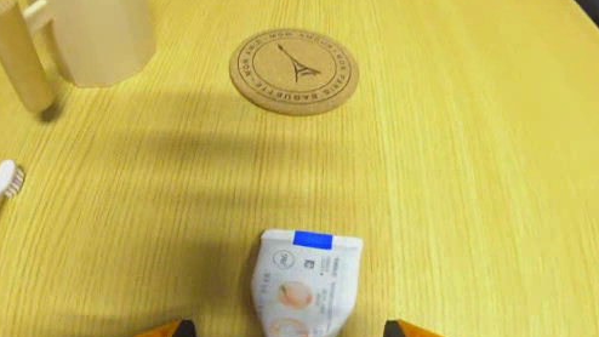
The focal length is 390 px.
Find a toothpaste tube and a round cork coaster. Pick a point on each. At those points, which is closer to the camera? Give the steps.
Toothpaste tube: at (307, 261), depth ~ 16.3 cm
Round cork coaster: at (291, 67), depth ~ 26.9 cm
Compare the depths: 16.3 < 26.9
Answer: toothpaste tube
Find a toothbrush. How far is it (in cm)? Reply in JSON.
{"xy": [11, 176], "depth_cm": 18.2}
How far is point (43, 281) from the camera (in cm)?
16.2
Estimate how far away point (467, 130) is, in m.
0.254
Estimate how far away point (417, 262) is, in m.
0.193
